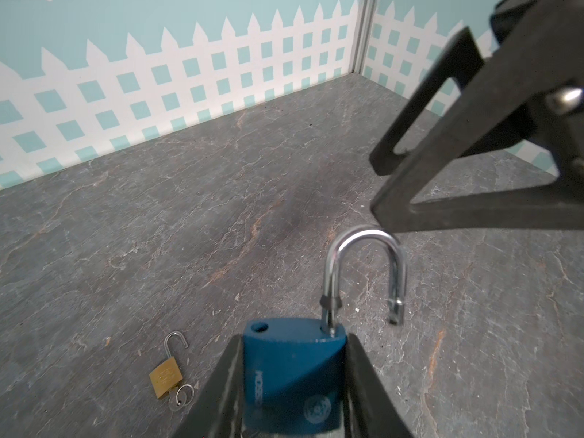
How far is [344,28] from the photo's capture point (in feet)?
2.129

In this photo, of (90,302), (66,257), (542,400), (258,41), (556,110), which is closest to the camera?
(556,110)

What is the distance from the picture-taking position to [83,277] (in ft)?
1.020

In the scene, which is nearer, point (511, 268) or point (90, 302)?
point (90, 302)

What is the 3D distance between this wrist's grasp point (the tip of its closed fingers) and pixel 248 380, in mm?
17

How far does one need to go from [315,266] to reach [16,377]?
33.0 cm

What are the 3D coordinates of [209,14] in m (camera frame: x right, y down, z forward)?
(-0.159, -0.367, 0.457)

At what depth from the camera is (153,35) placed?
427 millimetres

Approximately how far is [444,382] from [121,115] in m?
0.634

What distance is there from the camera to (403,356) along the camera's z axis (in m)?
0.266

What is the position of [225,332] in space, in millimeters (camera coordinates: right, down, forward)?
(-75, 118, 277)

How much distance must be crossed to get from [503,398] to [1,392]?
48.9cm

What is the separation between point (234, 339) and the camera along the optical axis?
88 mm

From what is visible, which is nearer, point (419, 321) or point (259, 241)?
point (419, 321)

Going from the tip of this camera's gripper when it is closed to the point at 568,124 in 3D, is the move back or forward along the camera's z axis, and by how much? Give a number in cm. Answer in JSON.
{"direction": "back", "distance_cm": 3.0}

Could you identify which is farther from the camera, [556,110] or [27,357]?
[27,357]

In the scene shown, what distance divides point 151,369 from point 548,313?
0.454 meters

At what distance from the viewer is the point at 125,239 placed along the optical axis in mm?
346

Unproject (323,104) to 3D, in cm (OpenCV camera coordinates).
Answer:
(7.7, -26.3, 59.0)

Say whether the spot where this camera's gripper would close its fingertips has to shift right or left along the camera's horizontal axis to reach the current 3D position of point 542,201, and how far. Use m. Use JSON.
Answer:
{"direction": "right", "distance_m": 0.084}

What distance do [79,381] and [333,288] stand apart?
0.997 ft

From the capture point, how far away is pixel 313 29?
0.599 meters

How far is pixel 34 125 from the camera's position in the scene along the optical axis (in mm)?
404

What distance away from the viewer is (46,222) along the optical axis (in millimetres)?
360

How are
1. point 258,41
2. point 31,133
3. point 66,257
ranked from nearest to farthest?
point 66,257 < point 31,133 < point 258,41

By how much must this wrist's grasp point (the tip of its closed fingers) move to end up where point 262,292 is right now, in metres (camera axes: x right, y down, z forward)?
(-0.035, 0.036, 0.210)
